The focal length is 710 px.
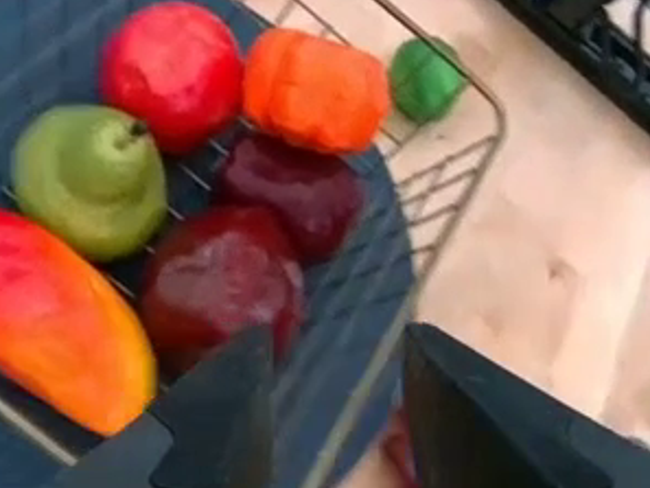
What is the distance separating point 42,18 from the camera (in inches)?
16.26

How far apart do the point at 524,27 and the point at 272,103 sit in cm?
39.0

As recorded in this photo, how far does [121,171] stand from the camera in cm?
30.7

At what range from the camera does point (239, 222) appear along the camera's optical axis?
13.55 inches

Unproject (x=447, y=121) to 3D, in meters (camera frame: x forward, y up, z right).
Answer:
(0.554, 0.095, 0.093)

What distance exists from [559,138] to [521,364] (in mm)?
219

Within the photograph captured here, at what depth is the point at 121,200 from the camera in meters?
0.32

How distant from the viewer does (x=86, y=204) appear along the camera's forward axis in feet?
1.04

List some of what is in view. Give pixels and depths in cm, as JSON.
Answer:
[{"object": "orange pepper", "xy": [314, 88], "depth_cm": 34.4}]

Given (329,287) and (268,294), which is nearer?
(268,294)

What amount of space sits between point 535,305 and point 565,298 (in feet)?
0.11

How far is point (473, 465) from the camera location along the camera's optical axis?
79mm

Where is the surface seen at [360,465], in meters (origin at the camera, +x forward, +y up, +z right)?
(0.400, -0.123, 0.019)

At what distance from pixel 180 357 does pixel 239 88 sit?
15.4cm

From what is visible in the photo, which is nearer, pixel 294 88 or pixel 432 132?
pixel 294 88

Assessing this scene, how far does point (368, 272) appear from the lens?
455 millimetres

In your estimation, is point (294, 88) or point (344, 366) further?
point (344, 366)

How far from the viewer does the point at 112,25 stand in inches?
17.21
